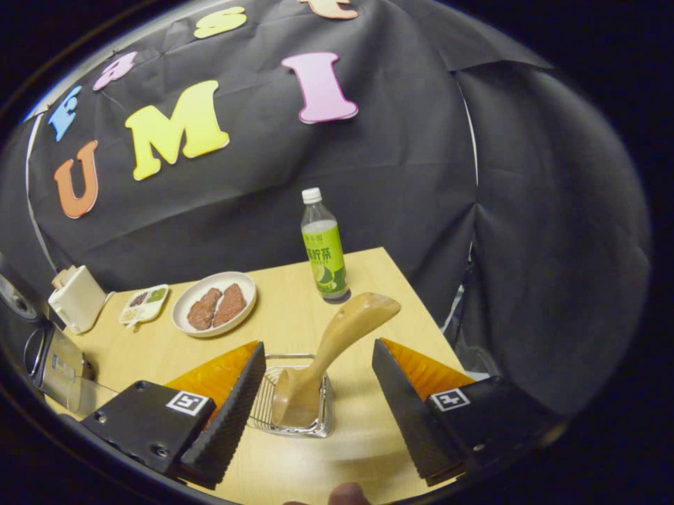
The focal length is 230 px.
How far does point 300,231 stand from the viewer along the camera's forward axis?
644mm

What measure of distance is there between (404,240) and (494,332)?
0.555 m

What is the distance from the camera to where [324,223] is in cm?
34.6

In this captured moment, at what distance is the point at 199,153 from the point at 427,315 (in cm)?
70.6

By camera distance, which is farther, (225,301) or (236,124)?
(236,124)

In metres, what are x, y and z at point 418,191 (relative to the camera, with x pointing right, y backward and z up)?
(0.252, -0.635, 0.212)

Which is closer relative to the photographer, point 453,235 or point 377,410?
point 377,410

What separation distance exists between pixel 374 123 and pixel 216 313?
0.671 metres

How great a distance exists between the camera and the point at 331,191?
23.95 inches

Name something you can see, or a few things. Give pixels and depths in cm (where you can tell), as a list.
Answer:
- wooden spoon (347,325)
- cooker (57,362)
- green drink bottle (323,248): 35.4 cm
- small snack tray (144,305): 41.4 cm
- wooden table (293,308): 39.3 cm
- white container (78,298)

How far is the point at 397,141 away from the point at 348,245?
39.2 centimetres

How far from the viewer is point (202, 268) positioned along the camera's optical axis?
2.079ft

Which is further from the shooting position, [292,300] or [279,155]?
[279,155]

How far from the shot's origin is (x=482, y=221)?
656 millimetres

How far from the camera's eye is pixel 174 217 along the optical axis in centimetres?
54.5

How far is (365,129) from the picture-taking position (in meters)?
0.542

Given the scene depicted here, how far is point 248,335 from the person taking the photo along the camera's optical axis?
1.105ft

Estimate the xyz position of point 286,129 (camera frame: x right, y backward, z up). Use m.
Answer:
(-0.126, -0.511, 0.380)
